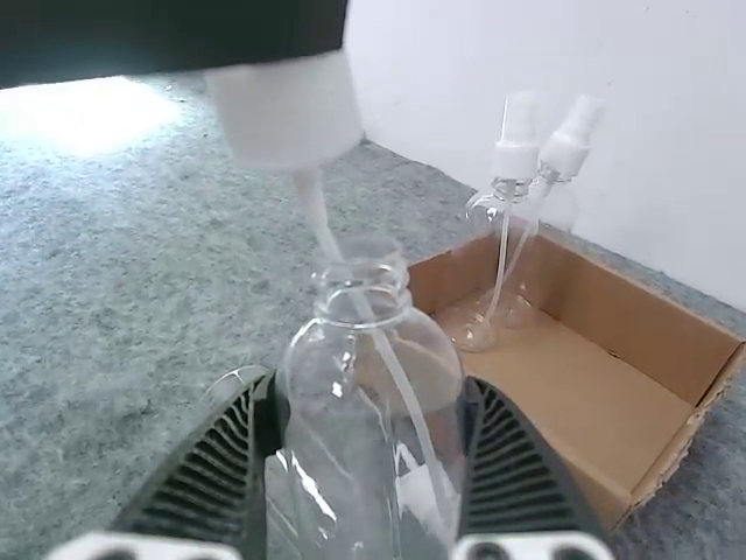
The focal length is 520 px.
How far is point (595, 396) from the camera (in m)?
0.353
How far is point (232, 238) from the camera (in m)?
0.452
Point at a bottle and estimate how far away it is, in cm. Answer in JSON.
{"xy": [358, 473], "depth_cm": 11.9}
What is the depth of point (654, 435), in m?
0.330
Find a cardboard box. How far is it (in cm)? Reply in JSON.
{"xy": [618, 373], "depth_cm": 37.1}
